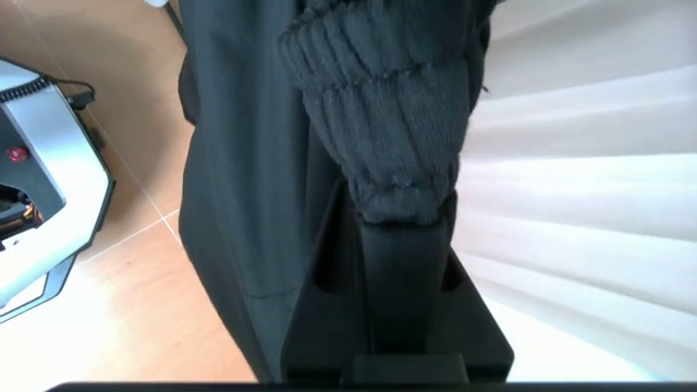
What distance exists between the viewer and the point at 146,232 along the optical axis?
1.036 metres

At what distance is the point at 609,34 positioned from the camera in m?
0.580

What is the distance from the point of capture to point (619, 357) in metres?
0.899

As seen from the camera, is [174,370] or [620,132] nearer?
[620,132]

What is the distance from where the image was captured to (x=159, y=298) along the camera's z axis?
107.4cm

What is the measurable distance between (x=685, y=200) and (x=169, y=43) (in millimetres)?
1272

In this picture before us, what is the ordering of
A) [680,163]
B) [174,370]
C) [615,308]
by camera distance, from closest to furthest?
[680,163], [615,308], [174,370]

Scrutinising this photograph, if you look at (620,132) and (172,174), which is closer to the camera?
(620,132)

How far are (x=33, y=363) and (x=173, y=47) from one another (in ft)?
3.175

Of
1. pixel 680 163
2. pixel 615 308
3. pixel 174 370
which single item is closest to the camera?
pixel 680 163

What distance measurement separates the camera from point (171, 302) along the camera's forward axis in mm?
1093

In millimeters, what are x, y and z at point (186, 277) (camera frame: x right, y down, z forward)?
(-511, 265, 1108)

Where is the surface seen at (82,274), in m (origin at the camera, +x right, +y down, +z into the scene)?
(-0.747, 0.228, 0.968)

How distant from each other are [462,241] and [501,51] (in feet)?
2.133

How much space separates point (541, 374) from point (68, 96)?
1.430 meters

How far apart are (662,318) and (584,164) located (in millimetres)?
382

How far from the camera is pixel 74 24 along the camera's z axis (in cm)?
90.3

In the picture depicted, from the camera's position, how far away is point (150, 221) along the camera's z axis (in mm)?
1039

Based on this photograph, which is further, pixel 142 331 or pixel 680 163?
pixel 142 331

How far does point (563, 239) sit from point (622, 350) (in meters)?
0.334

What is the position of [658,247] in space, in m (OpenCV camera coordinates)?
(0.617, 0.106, 0.678)

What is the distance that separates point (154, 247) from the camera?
1.050 m

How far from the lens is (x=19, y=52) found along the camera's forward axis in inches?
33.69
